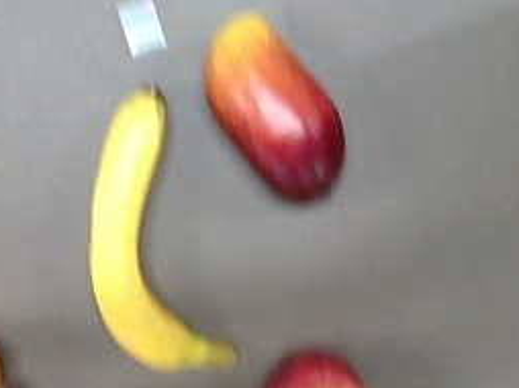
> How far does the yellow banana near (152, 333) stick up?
0.035 metres.
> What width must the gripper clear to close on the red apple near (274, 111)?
0.060 metres.
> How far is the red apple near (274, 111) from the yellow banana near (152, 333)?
0.162 metres.
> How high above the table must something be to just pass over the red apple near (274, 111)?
0.055 metres.
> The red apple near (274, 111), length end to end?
0.112 metres.
